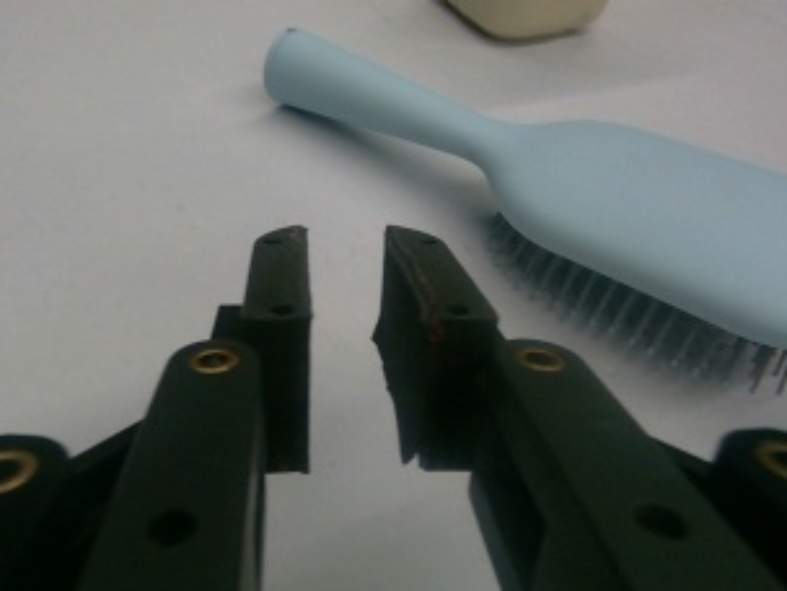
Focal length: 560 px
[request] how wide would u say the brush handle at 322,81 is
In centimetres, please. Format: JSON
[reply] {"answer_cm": 2}
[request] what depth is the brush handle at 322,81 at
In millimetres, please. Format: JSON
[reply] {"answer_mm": 225}
